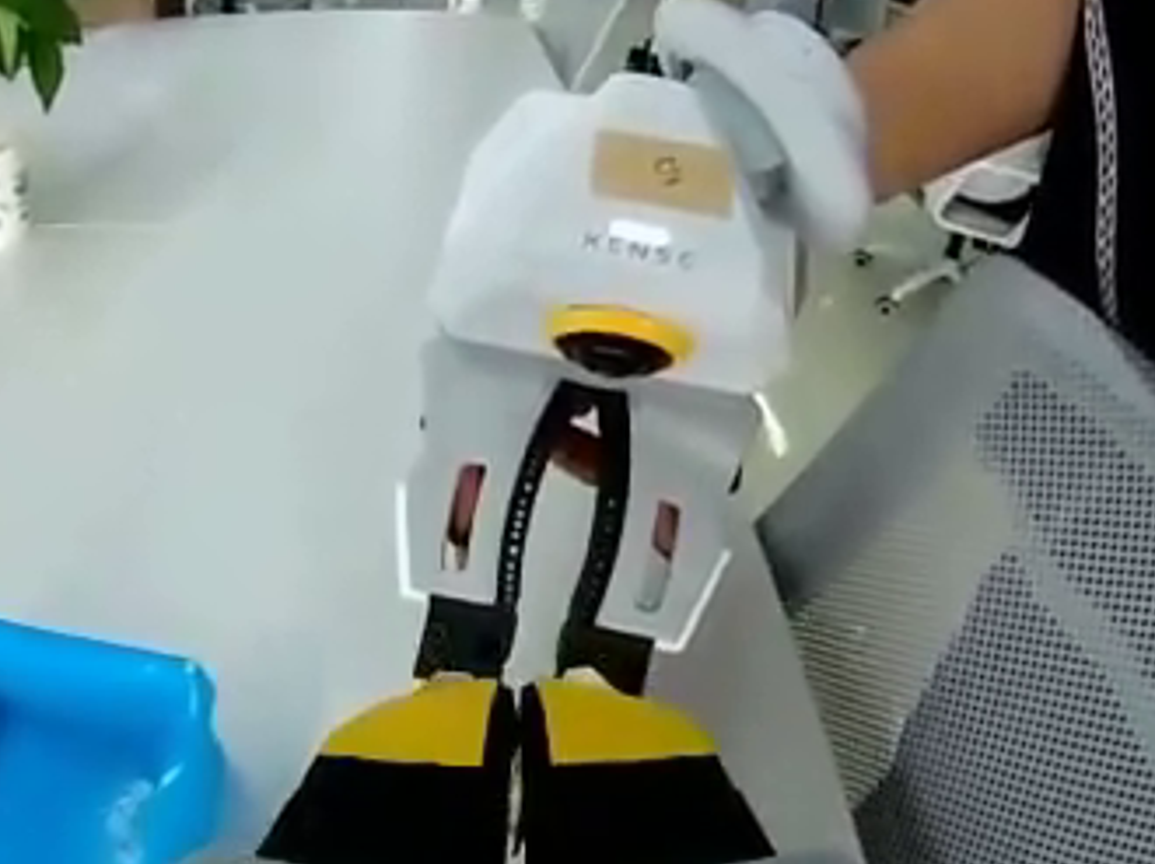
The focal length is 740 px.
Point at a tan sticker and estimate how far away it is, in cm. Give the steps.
Location: (673, 173)
Edges: (592, 160), (733, 185)
Span in pixels = sqrt((733 - 592)^2 + (185 - 160)^2) = 143 px
Actual span: about 2.5 cm
Distance from the camera = focal length * actual span / span in pixels = 740 * 2.5 / 143 = 12.9 cm
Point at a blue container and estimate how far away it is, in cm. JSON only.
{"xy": [26, 774], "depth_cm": 18.1}
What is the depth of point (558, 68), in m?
1.131
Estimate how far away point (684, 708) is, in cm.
24.2
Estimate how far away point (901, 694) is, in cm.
24.3
